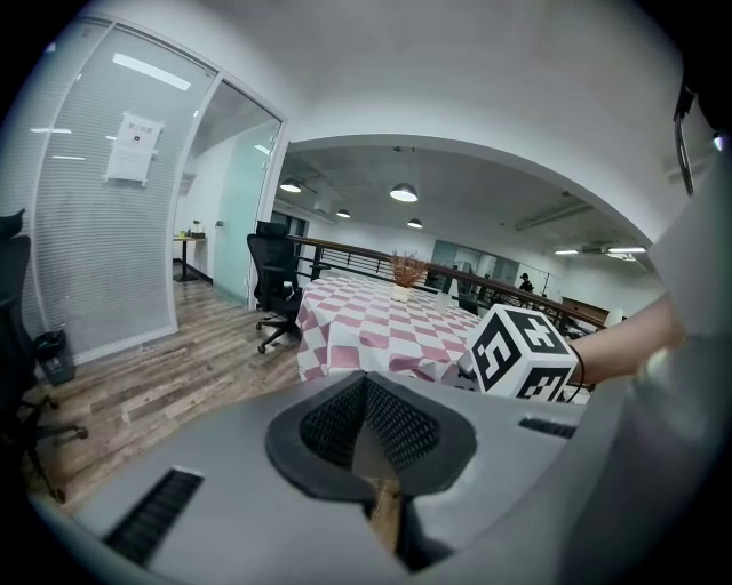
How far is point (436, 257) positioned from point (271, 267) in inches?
227.17

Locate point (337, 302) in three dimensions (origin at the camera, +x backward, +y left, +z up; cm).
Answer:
(-69.1, 10.7, -5.1)

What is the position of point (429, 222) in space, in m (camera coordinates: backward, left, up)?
(-5.307, -2.148, 2.236)

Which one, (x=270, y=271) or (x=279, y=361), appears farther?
(x=279, y=361)

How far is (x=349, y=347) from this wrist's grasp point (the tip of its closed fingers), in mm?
389

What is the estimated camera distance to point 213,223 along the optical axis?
2.07 metres

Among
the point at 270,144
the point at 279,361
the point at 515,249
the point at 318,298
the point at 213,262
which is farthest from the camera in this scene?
the point at 515,249

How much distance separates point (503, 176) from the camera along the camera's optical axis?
2.74 metres

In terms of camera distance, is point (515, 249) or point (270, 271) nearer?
point (270, 271)

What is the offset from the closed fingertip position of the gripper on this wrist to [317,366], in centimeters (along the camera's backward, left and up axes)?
(-49.7, 18.5, -23.6)

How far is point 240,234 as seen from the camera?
1.80 m

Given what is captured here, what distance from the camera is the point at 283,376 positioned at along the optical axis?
1.12 metres

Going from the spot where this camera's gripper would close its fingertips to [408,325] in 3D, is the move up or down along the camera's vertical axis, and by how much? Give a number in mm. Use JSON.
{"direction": "down", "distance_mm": 78}

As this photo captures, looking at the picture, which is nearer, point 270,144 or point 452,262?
point 270,144

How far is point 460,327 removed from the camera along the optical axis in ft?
2.31

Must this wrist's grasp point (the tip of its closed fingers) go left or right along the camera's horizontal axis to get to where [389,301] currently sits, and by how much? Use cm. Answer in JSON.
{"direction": "right", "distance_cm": 12.0}

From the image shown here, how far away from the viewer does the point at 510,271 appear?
5093 mm

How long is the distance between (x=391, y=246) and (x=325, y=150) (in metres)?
3.63

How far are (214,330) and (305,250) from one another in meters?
5.29

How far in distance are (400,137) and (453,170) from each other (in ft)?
9.42

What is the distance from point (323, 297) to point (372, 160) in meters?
4.40

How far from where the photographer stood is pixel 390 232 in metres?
5.84

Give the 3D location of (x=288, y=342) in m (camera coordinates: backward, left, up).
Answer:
(-1.550, 0.729, -0.509)

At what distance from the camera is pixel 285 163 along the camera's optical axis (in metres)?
4.01

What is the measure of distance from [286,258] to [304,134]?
1538 mm

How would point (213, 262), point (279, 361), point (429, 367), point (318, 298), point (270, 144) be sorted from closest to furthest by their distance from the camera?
1. point (429, 367)
2. point (318, 298)
3. point (279, 361)
4. point (270, 144)
5. point (213, 262)

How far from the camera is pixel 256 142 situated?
1534 millimetres
